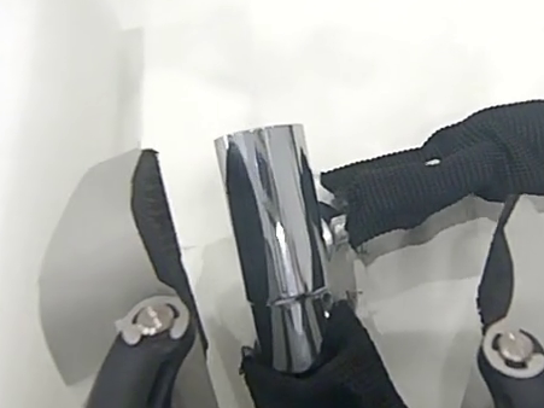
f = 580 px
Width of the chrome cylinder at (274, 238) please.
17 millimetres
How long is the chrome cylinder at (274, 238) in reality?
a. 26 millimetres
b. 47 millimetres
b.
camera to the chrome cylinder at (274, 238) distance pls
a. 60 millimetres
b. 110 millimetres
b.
